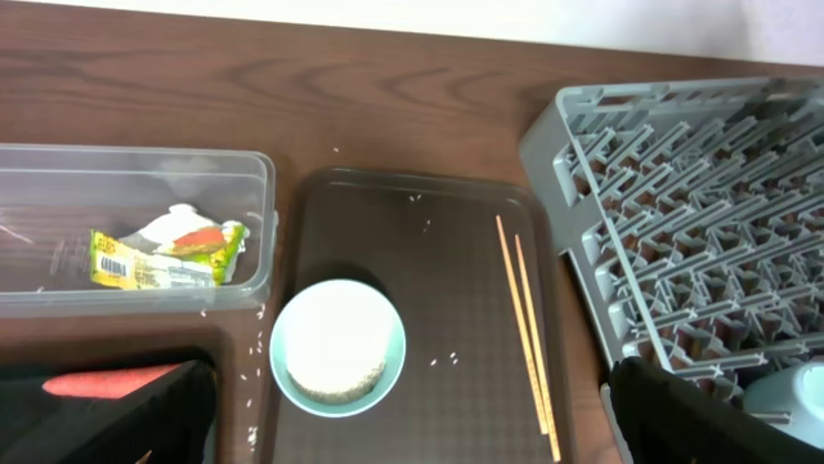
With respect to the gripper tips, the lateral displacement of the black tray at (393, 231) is 25 millimetres to the left.
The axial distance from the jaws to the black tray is 357 millimetres.
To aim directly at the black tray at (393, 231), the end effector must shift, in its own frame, down.
